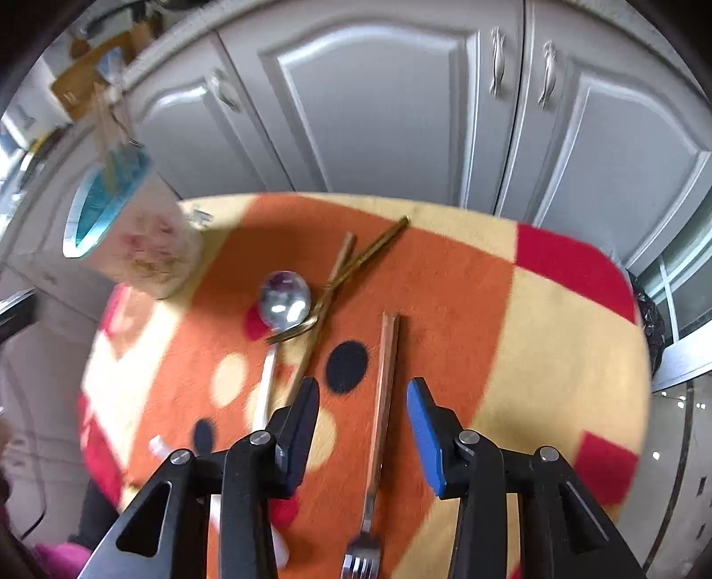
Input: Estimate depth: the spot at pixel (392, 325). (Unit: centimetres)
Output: 17.9
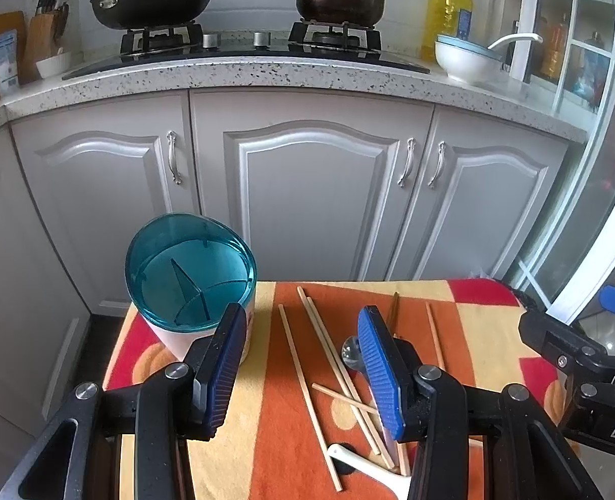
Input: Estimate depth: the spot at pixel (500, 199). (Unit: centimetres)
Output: 66.5
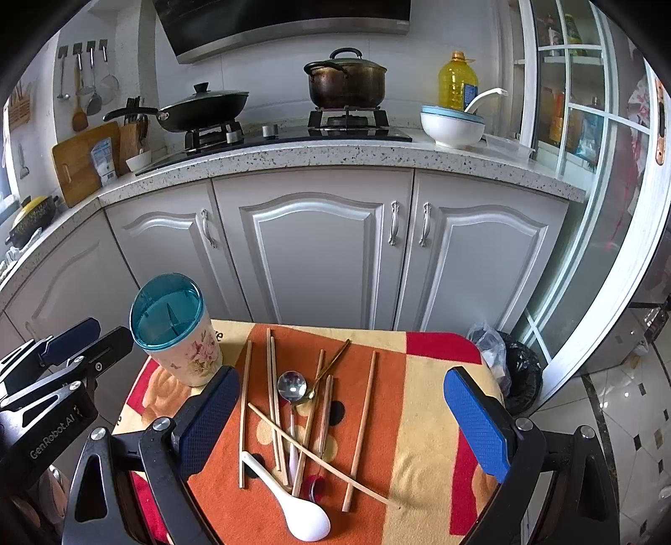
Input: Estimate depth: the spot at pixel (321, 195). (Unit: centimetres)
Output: 51.6
